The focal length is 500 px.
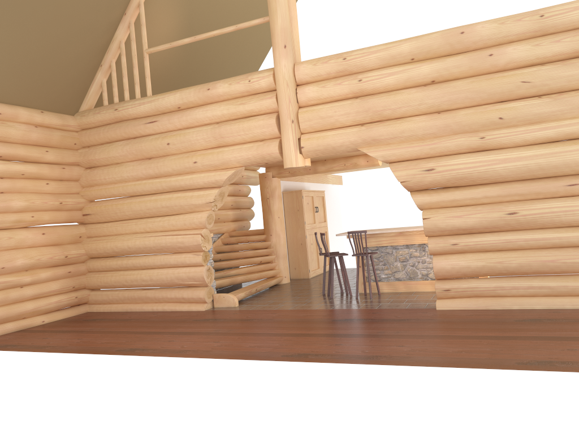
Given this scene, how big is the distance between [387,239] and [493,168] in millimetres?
2967

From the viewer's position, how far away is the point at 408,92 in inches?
325

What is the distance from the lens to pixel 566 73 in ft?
24.0

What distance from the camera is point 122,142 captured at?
10738 millimetres

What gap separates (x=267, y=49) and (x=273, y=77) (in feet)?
23.2

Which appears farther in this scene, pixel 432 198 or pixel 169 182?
pixel 169 182

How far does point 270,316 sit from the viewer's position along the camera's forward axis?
345 inches

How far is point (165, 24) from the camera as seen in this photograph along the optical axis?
38.6ft

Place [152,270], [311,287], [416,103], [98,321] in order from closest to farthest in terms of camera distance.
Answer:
[416,103] < [98,321] < [152,270] < [311,287]

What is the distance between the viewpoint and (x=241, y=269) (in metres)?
12.1

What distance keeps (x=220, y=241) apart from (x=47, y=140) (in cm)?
472

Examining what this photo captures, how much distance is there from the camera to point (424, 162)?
818cm

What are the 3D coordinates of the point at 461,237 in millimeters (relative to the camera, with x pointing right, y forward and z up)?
(2748, 8029, -321)

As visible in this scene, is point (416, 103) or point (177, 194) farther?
point (177, 194)

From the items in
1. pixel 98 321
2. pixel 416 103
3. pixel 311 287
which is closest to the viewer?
pixel 416 103

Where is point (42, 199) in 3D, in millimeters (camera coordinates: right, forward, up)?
(-5049, 10257, 364)

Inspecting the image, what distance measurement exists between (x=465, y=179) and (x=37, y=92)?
8.41m

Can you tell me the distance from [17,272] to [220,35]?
7.91 metres

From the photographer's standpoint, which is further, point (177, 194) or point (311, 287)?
point (311, 287)

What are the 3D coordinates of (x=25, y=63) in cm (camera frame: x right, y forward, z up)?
(-503, 955, 293)

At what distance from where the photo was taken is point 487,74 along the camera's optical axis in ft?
25.9

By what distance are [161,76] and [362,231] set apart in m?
6.81

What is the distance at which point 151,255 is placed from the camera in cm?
1057
